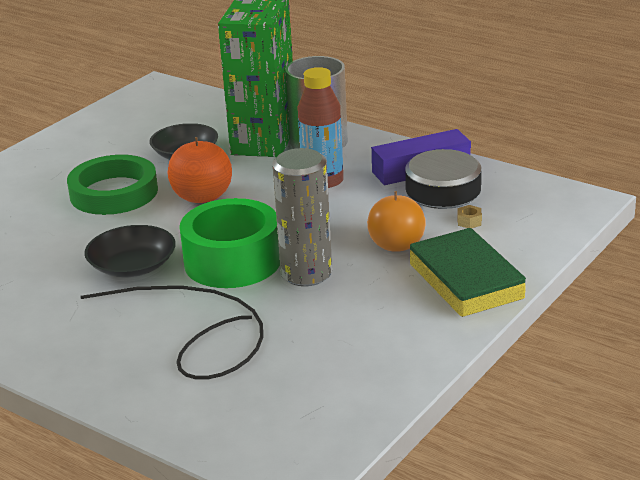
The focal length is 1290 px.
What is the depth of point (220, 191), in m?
1.445
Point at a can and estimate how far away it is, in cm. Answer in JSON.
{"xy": [443, 178], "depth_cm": 141.4}
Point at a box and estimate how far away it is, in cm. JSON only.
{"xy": [256, 75], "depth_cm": 150.3}
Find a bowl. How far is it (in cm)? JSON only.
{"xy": [130, 250], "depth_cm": 137.5}
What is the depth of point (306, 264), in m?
1.287
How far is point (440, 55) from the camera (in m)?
3.564
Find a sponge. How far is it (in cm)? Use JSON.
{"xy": [467, 271], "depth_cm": 126.7}
